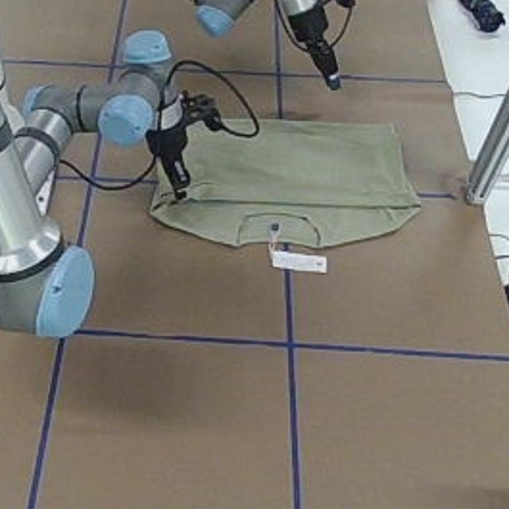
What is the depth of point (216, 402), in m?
1.17
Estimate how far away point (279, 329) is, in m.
1.26
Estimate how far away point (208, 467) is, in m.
1.10
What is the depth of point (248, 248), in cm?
136.8
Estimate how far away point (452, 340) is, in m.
1.24
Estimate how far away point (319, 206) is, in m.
1.43
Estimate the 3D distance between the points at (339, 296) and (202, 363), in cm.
29.6
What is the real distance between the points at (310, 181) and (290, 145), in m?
0.12
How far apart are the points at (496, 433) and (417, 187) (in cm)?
57.7
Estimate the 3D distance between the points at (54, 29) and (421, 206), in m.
1.02
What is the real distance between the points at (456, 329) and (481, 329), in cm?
4.4
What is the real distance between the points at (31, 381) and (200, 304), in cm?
33.6
